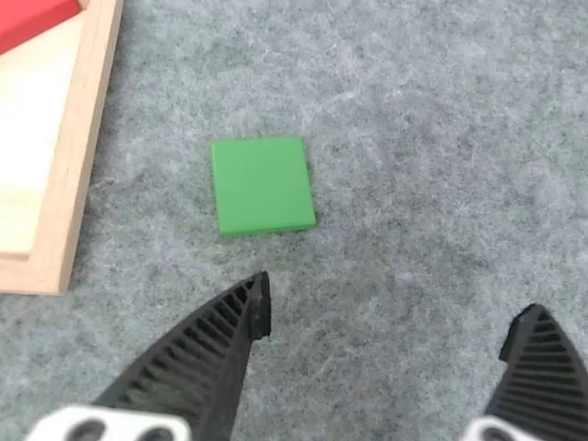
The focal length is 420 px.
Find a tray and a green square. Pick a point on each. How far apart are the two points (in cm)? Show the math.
Tray: pixel (78, 165), depth: about 14.5 cm
Green square: pixel (263, 185), depth: about 15.6 cm
Gap in the image plane: about 6.3 cm
Depth gap = 15.6 - 14.5 = 1.1 cm
Total distance = sqrt(gap in the image plane^2 + depth gap^2) = sqrt(6.3^2 + 1.1^2) = 6.4 cm
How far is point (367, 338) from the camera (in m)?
0.156
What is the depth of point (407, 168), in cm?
17.8
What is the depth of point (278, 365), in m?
0.149
